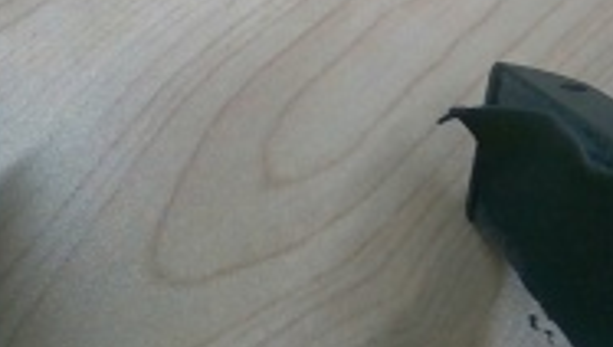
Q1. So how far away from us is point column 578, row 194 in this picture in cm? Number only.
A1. 8.0

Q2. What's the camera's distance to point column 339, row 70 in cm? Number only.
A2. 11.7

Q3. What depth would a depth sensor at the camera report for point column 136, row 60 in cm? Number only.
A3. 11.1

